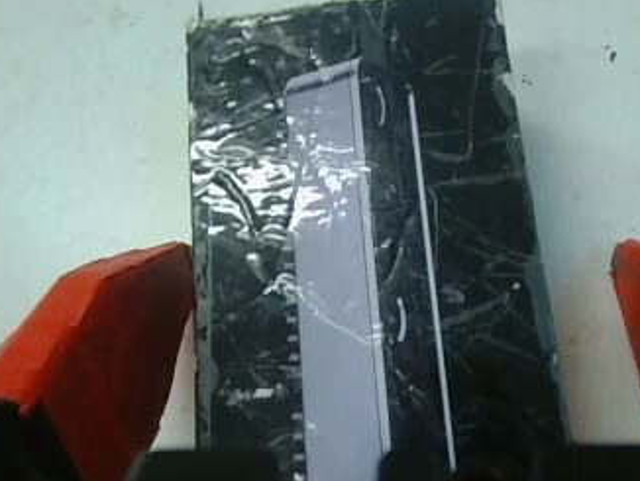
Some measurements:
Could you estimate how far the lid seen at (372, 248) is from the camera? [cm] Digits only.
10.1
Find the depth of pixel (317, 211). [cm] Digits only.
10.6
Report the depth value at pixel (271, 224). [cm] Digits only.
10.7
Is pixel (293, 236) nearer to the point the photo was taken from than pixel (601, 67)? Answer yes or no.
yes
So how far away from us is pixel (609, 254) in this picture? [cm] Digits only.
11.6
